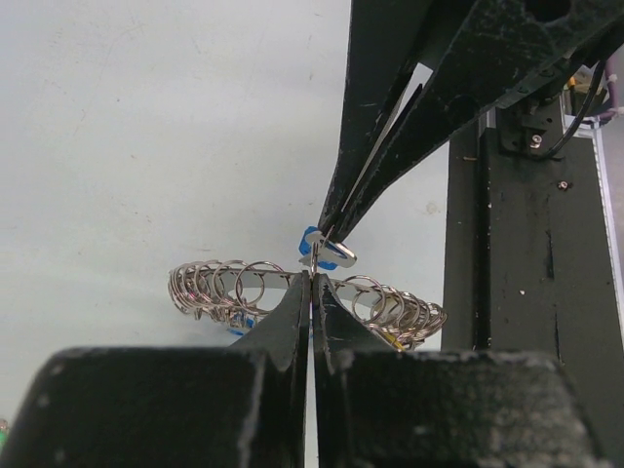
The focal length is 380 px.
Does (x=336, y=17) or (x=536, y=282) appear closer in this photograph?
(x=536, y=282)

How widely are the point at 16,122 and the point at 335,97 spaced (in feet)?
1.117

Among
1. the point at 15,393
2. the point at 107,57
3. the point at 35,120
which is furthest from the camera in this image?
the point at 107,57

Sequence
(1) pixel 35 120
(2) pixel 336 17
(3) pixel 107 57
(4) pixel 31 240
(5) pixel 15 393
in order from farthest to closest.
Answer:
1. (2) pixel 336 17
2. (3) pixel 107 57
3. (1) pixel 35 120
4. (4) pixel 31 240
5. (5) pixel 15 393

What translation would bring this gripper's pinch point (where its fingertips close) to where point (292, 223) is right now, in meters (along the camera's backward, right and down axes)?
(-0.219, -0.020, -0.031)

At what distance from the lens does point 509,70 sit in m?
0.089

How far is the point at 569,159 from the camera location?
410mm

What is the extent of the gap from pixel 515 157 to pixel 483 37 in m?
0.370

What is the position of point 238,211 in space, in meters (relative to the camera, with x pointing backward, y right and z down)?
(-0.371, -0.075, -0.025)

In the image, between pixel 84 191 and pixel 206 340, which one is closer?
pixel 206 340

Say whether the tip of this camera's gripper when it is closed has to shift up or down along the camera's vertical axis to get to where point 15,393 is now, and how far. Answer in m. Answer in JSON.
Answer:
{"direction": "down", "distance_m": 0.106}

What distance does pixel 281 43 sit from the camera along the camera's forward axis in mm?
457

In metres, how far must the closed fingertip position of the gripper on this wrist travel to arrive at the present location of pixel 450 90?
0.084

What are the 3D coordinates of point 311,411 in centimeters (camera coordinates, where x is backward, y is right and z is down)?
(-9.2, -0.1, 4.2)

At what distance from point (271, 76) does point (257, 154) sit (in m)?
0.107

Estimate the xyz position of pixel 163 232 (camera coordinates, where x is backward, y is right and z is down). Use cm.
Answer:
(-35.8, -14.3, -0.4)

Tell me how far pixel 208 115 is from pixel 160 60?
9.9cm

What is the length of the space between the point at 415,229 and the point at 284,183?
0.139m

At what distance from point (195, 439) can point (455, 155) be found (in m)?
0.439

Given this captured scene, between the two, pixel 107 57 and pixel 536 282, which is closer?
pixel 536 282

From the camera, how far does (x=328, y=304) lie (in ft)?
0.359

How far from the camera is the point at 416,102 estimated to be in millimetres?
109

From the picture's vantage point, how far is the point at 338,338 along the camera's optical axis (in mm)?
85

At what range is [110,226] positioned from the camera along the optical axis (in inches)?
14.07

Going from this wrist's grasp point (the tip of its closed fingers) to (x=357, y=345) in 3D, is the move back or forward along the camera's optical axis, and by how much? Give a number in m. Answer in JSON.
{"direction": "back", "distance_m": 0.068}

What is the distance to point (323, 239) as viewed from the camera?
0.158 m

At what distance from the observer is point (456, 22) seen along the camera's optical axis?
0.303ft
